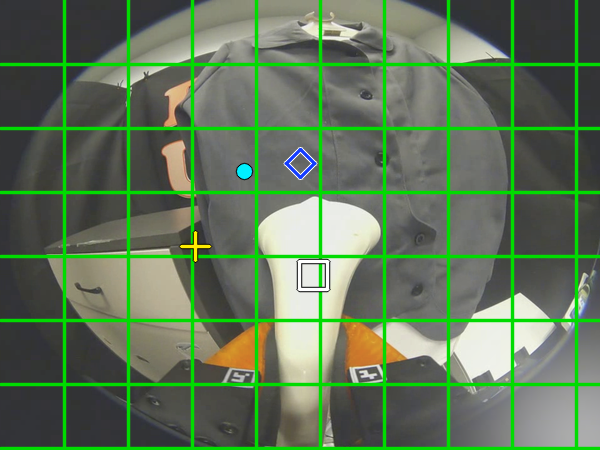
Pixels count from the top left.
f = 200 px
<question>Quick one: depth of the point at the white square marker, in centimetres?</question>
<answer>approx. 11.9 centimeters</answer>
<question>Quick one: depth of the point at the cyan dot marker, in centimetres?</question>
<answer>approx. 19.8 centimeters</answer>
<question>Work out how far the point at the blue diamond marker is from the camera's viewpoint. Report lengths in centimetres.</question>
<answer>approx. 20.1 centimeters</answer>
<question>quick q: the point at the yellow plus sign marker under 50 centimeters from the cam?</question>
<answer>yes</answer>
